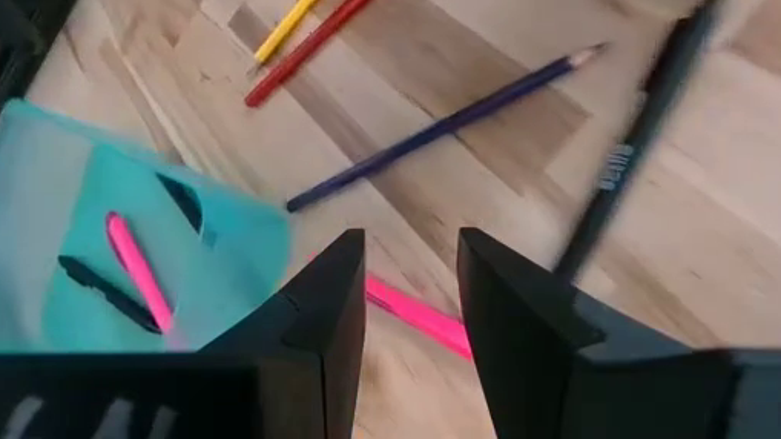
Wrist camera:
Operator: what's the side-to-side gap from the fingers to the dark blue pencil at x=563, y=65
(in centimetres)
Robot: 7.0 centimetres right
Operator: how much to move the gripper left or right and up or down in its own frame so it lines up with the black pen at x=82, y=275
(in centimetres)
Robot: 22.6 centimetres left and 15.2 centimetres down
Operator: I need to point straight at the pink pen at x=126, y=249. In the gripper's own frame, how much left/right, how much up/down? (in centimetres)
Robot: 17.9 centimetres left and 12.0 centimetres down
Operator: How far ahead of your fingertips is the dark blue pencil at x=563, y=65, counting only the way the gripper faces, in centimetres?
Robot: 11.3 centimetres
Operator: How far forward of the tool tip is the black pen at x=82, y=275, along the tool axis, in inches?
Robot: 8.7 inches
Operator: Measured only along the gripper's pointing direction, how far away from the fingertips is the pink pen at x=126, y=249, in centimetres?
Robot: 20.3 centimetres
